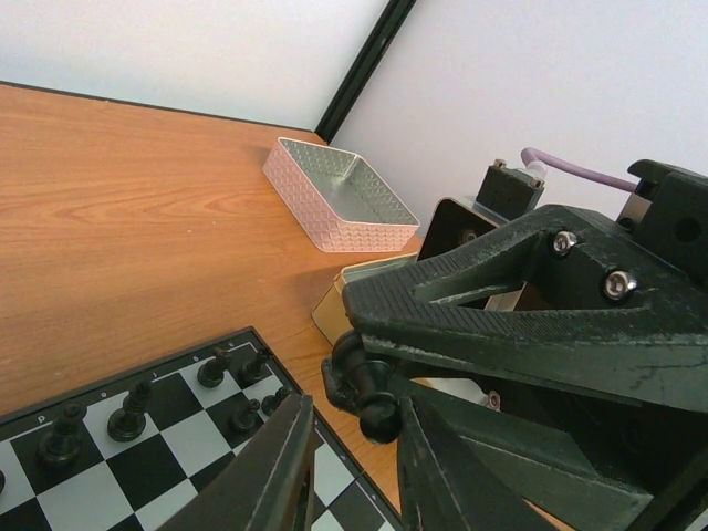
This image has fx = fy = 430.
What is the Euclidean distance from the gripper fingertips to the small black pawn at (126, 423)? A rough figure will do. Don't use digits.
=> Nineteen centimetres
